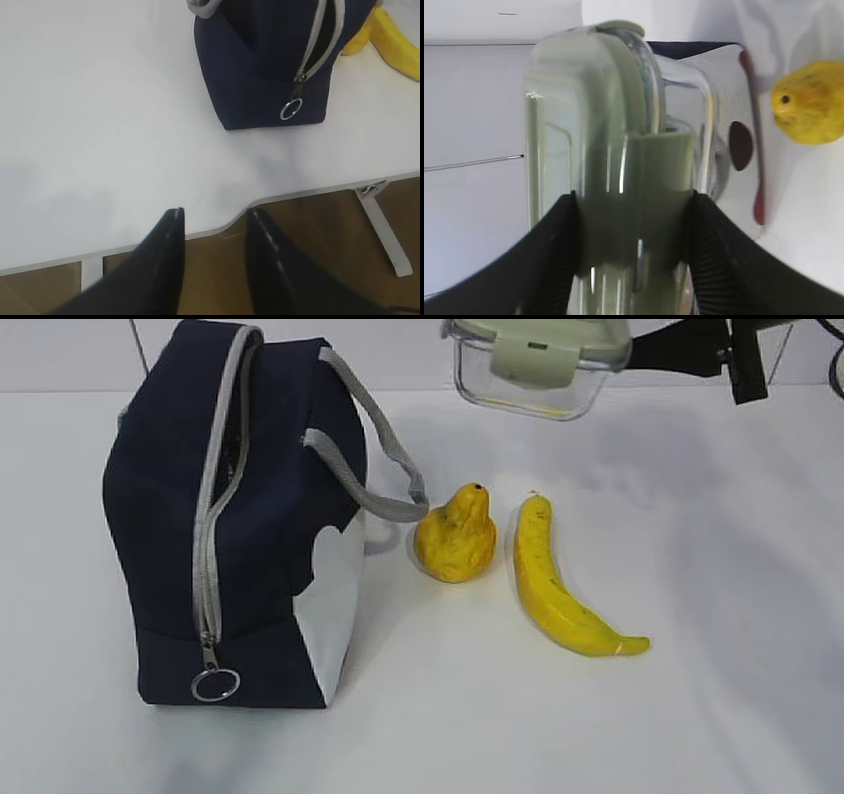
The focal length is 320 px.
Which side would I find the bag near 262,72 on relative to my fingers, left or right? right
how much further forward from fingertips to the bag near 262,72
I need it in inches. 8.9
